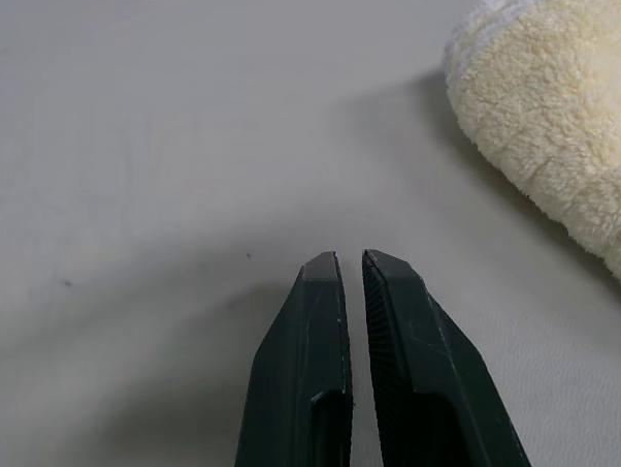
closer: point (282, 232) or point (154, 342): point (154, 342)
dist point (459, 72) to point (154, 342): 0.12 m
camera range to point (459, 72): 0.13 m
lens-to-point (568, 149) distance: 0.11 m
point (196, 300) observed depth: 0.11 m
